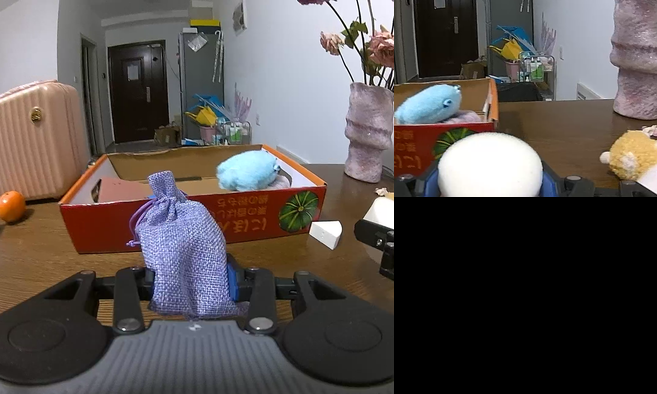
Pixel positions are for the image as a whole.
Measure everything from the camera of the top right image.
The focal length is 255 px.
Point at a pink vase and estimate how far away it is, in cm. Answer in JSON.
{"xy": [642, 65], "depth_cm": 38.5}
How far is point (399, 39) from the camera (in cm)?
375.8
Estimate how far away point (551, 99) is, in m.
2.05
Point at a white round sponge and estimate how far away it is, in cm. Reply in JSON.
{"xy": [489, 181], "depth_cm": 11.4}
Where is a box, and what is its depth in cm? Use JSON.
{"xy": [408, 154], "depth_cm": 26.9}
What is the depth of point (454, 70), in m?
4.82
